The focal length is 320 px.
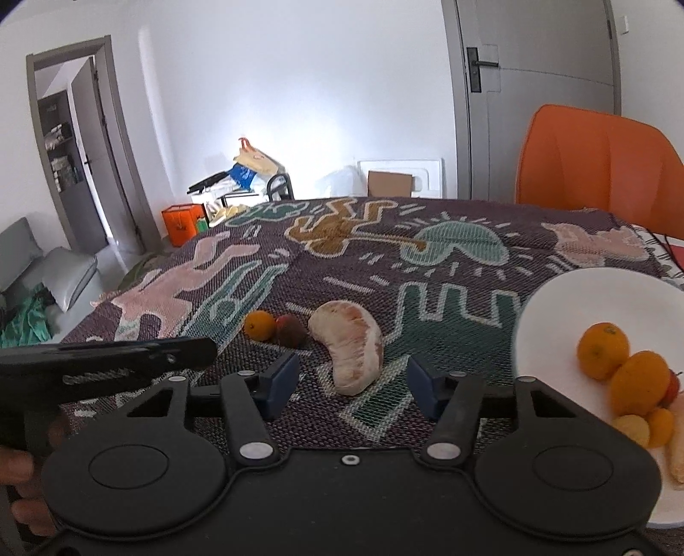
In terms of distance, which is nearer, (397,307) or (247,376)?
(247,376)

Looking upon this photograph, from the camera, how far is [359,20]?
121.7cm

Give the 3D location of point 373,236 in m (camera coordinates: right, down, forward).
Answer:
(0.026, -0.053, 0.368)

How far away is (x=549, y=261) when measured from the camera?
27.3 cm

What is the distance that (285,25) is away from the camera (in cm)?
133.1

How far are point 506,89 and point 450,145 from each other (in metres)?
0.427

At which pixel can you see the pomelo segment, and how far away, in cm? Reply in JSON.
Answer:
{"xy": [351, 344], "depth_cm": 21.3}

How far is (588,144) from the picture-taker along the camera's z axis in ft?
1.639

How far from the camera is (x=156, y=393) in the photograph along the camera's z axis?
0.075 metres

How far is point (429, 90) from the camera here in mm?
1333

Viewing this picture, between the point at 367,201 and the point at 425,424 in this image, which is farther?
the point at 367,201

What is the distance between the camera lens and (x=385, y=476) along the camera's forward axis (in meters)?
0.051

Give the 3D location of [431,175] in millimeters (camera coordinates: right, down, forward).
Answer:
(417, -550, 1555)

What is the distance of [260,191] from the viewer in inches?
68.23

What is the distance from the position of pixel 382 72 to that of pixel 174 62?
61.97 inches

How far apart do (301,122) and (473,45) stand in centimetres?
104.6

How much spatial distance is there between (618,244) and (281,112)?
1838 mm

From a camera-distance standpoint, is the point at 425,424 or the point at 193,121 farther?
the point at 193,121
